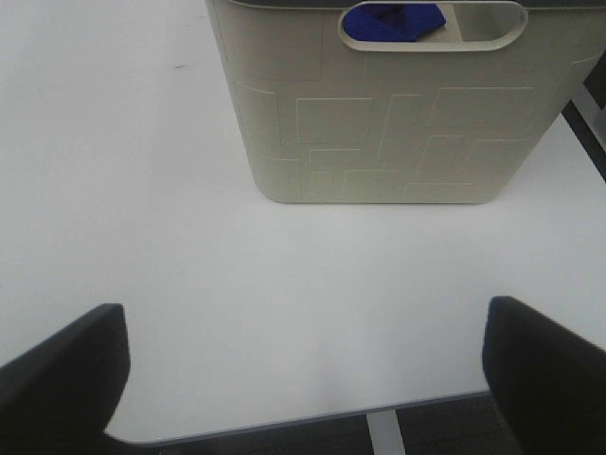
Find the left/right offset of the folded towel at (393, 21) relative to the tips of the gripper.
right 0.10 meters
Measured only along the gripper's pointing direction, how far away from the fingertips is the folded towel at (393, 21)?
0.41 meters
